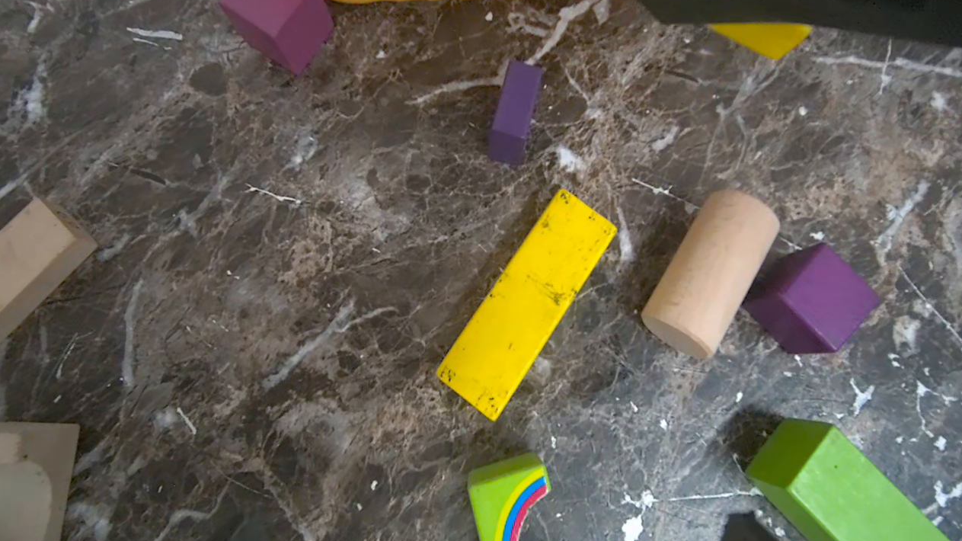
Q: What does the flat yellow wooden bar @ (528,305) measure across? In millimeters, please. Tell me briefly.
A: Something like 29 mm.
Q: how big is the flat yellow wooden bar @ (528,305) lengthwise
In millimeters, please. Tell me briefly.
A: About 89 mm.
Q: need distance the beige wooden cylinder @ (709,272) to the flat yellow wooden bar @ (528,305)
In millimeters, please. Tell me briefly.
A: approx 71 mm
